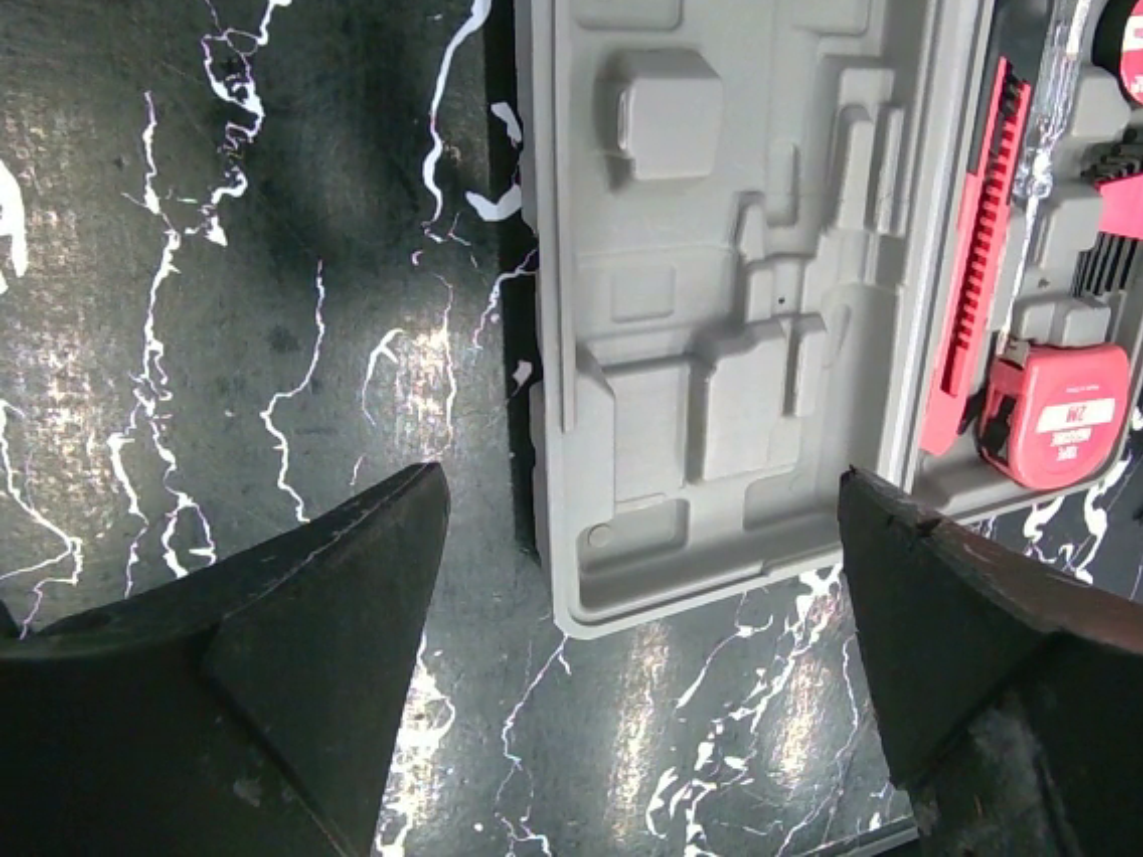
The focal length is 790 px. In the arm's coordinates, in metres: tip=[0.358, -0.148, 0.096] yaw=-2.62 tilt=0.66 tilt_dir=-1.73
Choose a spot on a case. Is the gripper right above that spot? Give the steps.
Case: at (749, 67)
Spot straight below the gripper: (507, 351)
Error right in the image ≈ 0.069 m
Error up in the image ≈ 0.074 m
Image right, in the arm's axes = (cos(yaw), sin(yaw)) = (cos(-2.62), sin(-2.62)) = (-0.867, -0.498)
Image up, in the arm's axes = (-sin(yaw), cos(yaw)) = (0.498, -0.867)
Move = error right · image right + error up · image up = 0.069 · (-0.867, -0.498) + 0.074 · (0.498, -0.867) = (-0.023, -0.099) m
Goal = tip + move = (0.358, -0.148) + (-0.023, -0.099) = (0.335, -0.247) m
Distance to move = √((-0.023)² + (-0.099)²) = 0.102 m
Lined up (within 0.02 m)? 0.102 ≥ 0.02, so no
